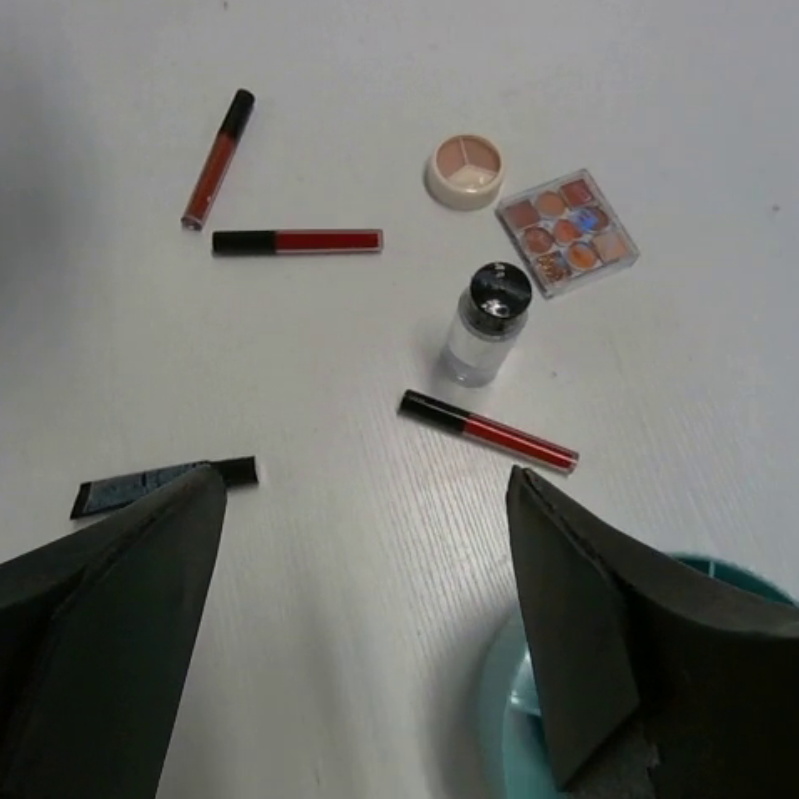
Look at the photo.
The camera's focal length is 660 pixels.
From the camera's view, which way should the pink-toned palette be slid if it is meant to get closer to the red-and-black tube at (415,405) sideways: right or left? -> left
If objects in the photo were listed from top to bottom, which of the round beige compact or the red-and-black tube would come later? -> the red-and-black tube
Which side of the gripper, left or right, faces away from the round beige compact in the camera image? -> left
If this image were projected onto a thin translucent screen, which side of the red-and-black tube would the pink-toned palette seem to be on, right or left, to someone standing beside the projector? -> right
